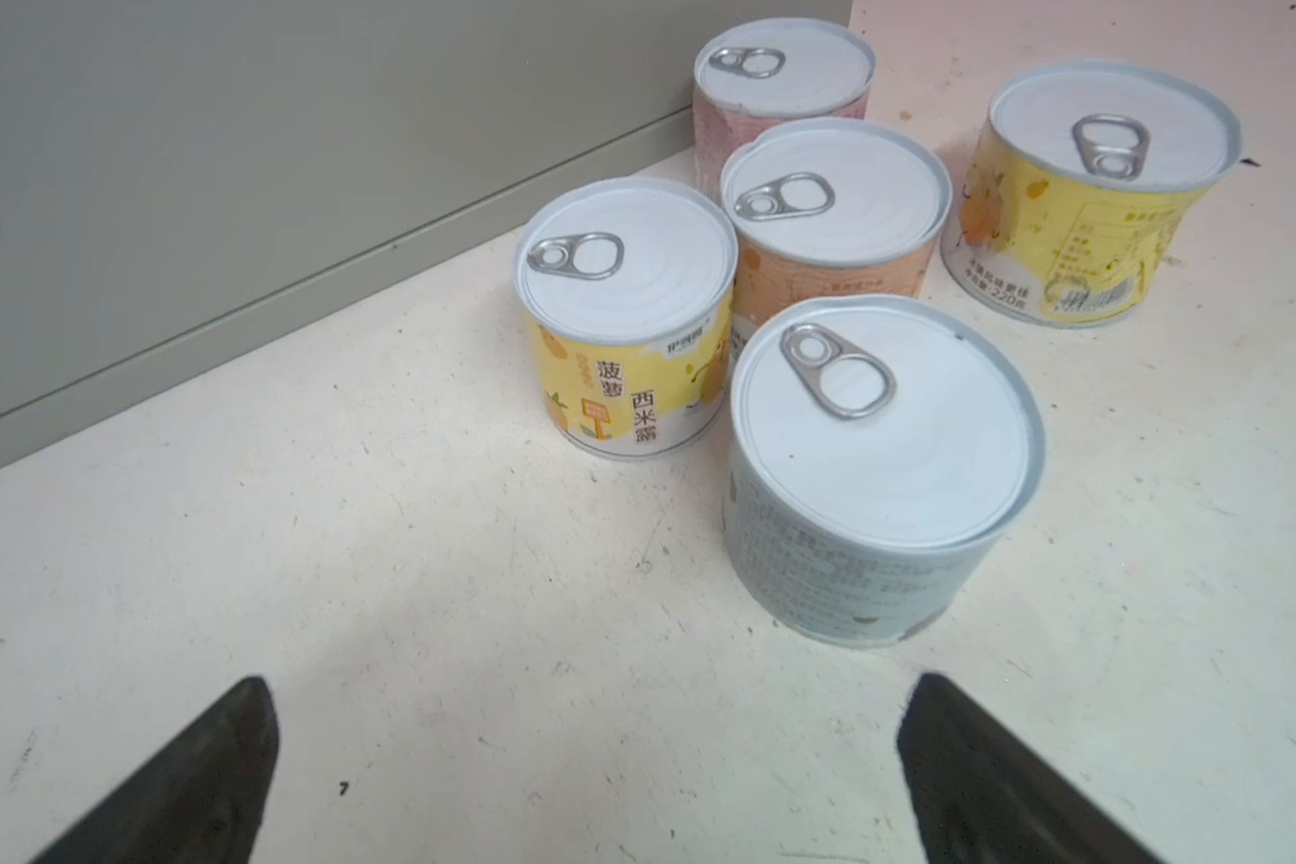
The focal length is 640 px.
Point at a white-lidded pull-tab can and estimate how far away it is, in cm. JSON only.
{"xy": [891, 440], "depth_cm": 16.1}
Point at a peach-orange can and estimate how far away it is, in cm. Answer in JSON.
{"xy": [834, 189], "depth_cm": 22.1}
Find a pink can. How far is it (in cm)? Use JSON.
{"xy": [783, 70], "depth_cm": 27.3}
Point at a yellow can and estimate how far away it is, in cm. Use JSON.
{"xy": [1108, 141], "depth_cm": 21.9}
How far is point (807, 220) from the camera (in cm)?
21.6
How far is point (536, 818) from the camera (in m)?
0.172
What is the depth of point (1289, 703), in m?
0.167
